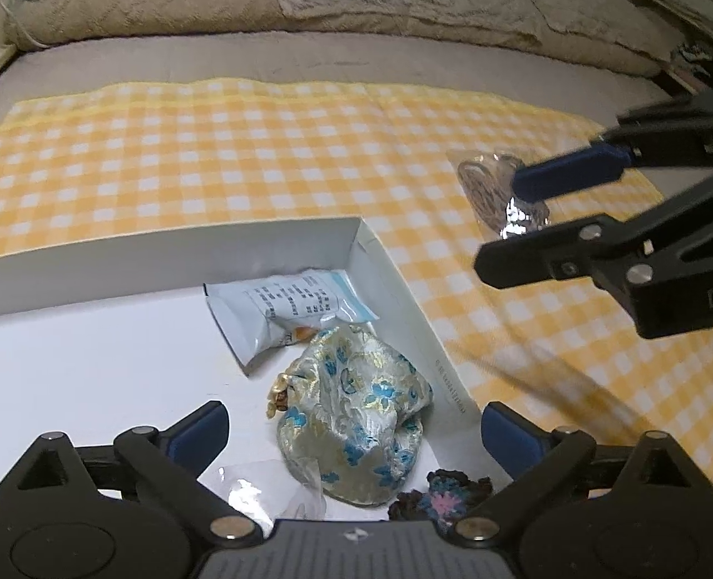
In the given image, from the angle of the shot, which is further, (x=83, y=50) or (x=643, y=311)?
(x=83, y=50)

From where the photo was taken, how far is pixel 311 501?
0.175 metres

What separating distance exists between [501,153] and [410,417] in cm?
39.8

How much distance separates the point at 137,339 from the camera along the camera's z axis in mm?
227

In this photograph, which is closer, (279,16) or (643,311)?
(643,311)

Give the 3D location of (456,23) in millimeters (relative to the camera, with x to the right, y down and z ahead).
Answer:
(227, -613, 790)

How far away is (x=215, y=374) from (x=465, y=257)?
0.758ft

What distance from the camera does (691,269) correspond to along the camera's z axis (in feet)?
0.232

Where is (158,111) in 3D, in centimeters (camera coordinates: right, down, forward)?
(-22.5, -20.6, 40.4)

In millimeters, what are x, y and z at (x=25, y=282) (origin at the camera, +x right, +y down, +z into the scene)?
(-209, -8, 200)

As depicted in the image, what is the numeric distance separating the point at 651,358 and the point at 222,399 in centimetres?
36.7

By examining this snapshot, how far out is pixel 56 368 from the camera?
0.648ft

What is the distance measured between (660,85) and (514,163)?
4.481ft

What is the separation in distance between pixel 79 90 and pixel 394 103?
1.416ft

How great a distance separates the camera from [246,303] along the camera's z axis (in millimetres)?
246

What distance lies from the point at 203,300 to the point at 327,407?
0.127m

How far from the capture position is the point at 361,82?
0.556 metres

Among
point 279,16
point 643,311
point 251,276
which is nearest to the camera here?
point 643,311

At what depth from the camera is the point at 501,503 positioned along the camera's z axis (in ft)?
0.212

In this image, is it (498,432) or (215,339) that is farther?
(215,339)

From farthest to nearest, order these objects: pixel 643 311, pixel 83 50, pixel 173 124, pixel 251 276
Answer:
pixel 83 50, pixel 173 124, pixel 251 276, pixel 643 311

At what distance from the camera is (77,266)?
8.42 inches

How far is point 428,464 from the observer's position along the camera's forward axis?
220 mm
